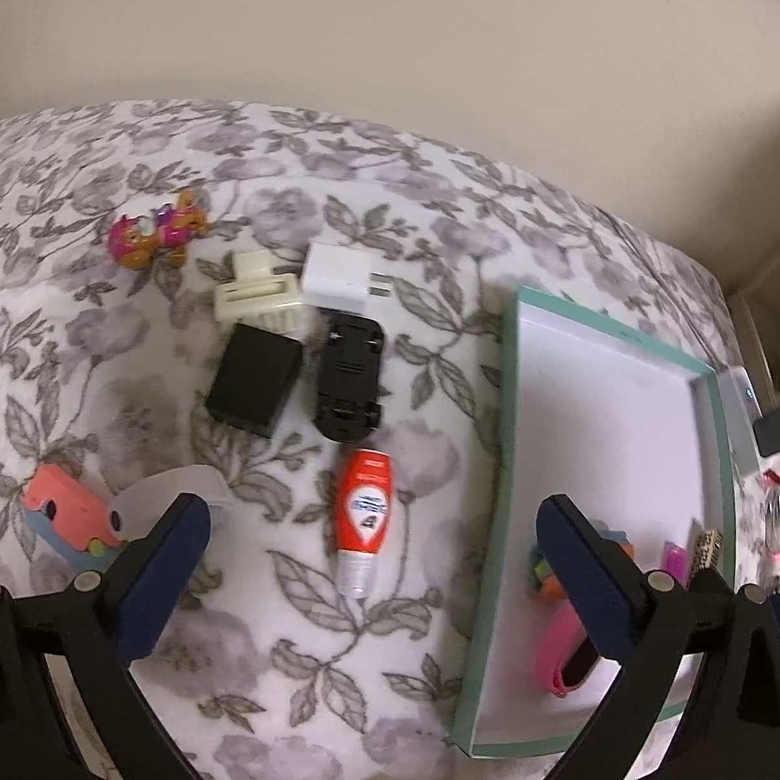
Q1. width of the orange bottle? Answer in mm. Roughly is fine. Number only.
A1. 25

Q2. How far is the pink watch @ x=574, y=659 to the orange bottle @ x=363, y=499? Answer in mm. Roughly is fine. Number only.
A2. 163

